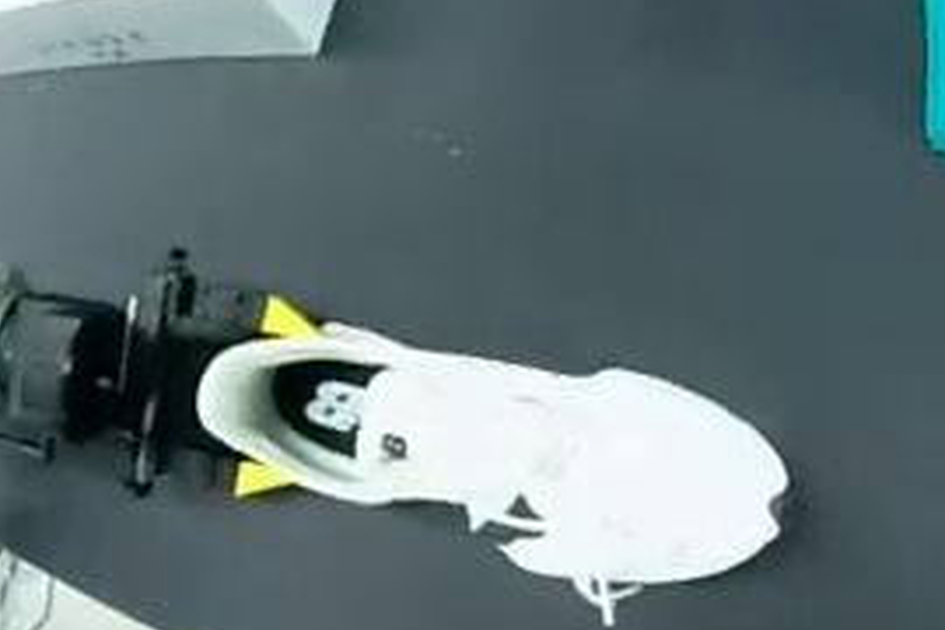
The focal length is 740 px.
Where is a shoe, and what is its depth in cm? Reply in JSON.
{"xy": [614, 484], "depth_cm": 32.1}
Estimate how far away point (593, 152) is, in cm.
40.9
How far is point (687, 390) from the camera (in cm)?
38.9
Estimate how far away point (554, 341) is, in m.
0.41
